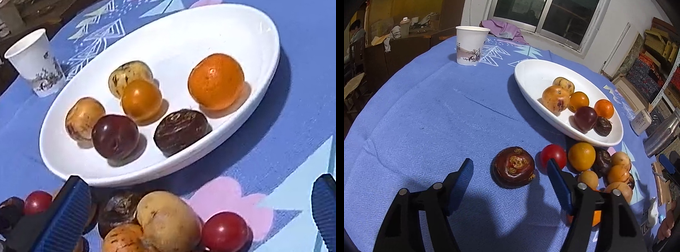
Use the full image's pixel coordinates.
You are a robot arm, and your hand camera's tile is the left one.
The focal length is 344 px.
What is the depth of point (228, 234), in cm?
18.4
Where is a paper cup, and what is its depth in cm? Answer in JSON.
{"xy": [34, 61], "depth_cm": 44.6}
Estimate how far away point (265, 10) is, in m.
0.415
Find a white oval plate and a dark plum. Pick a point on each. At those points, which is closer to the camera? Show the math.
White oval plate: at (245, 32), depth ≈ 35.1 cm
Dark plum: at (115, 136), depth ≈ 26.9 cm
Comparison: 26.9 < 35.1
Closer to the camera: dark plum
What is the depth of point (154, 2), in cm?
58.8
